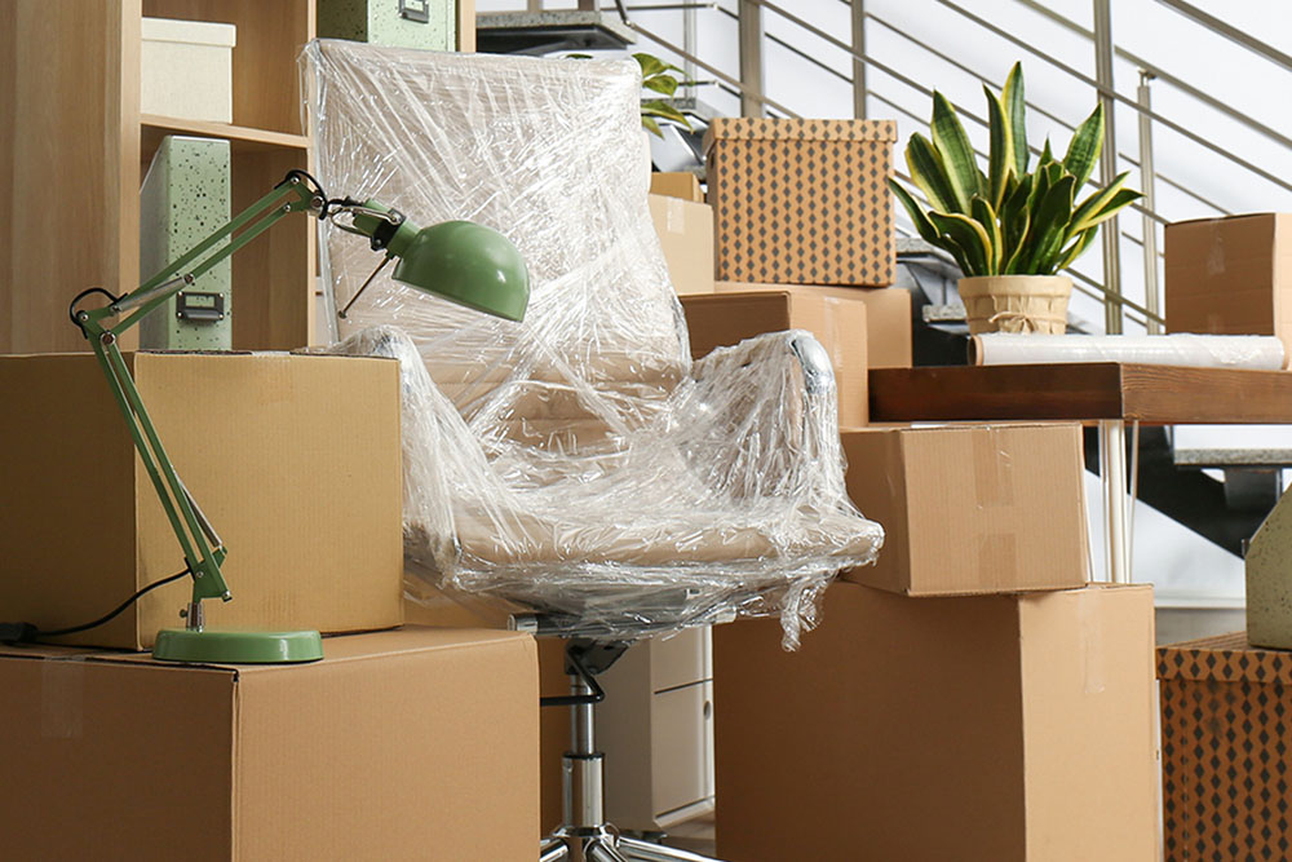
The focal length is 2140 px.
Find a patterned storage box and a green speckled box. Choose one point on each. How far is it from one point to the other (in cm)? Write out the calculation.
Patterned storage box: pixel (801, 200), depth ≈ 392.4 cm
Green speckled box: pixel (181, 228), depth ≈ 316.1 cm
Gap in the image plane ≈ 98.1 cm
Depth gap = 392.4 − 316.1 = 76.3 cm
Total distance = √(gap in the image plane² + depth gap²) = √(98.1² + 76.3²) = 124.3 cm
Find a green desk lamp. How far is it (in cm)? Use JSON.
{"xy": [417, 264], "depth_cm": 227.1}
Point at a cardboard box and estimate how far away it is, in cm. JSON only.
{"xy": [972, 508], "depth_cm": 283.2}
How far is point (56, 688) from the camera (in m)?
2.292
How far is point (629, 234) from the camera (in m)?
3.178
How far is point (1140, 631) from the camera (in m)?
3.013
